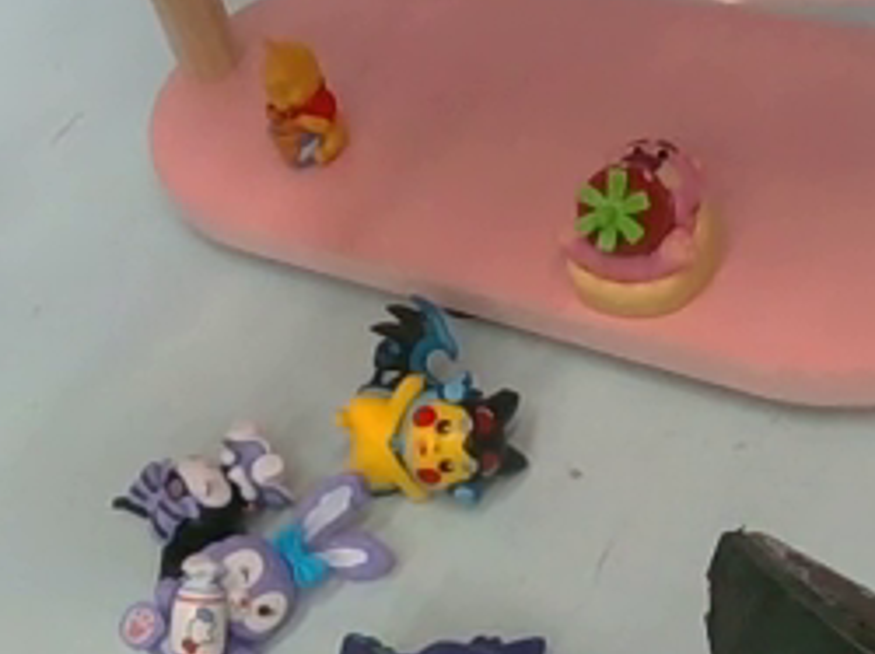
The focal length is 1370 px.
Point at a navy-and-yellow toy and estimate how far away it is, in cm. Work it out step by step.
Location: (428, 431)
Edges: (362, 474), (468, 377)
Size in pixels = sqrt((468 - 362)^2 + (474 - 377)^2) = 144 px
Real size ≈ 5.0 cm
Depth = focal length * real size / size in pixels = 1370 * 5.0 / 144 = 47.6 cm
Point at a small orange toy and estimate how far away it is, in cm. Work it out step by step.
Location: (302, 110)
Edges: (294, 43), (313, 164)
Size in pixels = sqrt((313 - 294)^2 + (164 - 43)^2) = 122 px
Real size ≈ 4.9 cm
Depth = focal length * real size / size in pixels = 1370 * 4.9 / 122 = 55.0 cm
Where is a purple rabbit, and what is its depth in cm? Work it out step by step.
Location: (208, 624)
Edges: (226, 539), (287, 620)
Size in pixels = sqrt((287 - 226)^2 + (620 - 539)^2) = 101 px
Real size ≈ 3.4 cm
Depth = focal length * real size / size in pixels = 1370 * 3.4 / 101 = 46.1 cm
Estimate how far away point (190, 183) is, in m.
0.584
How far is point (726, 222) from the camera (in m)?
0.494
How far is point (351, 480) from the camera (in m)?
0.467
